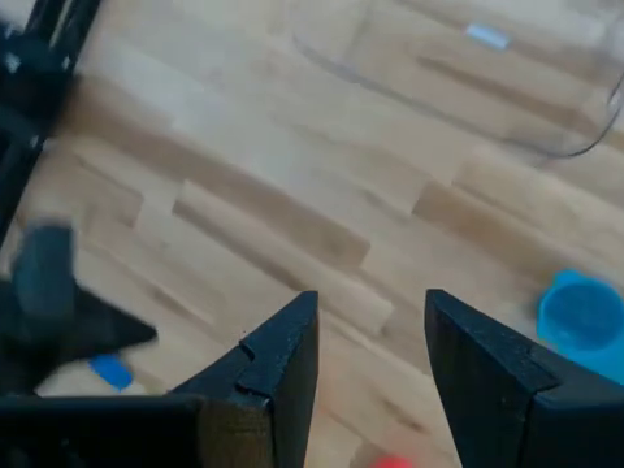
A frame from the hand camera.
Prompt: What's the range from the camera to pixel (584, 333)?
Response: Depth: 344 mm.

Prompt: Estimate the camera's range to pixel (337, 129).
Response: The camera is 441 mm from pixel (337, 129).

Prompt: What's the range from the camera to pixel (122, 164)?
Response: Approximately 533 mm.

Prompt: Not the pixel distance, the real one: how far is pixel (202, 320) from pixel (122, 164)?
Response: Roughly 218 mm in a straight line.

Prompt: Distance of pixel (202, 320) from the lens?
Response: Pixel (202, 320) sits about 495 mm away.

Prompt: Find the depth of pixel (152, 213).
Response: Pixel (152, 213) sits about 518 mm away.

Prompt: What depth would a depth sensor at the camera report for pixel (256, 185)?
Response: Maybe 472 mm.

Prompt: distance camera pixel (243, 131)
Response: Roughly 478 mm.

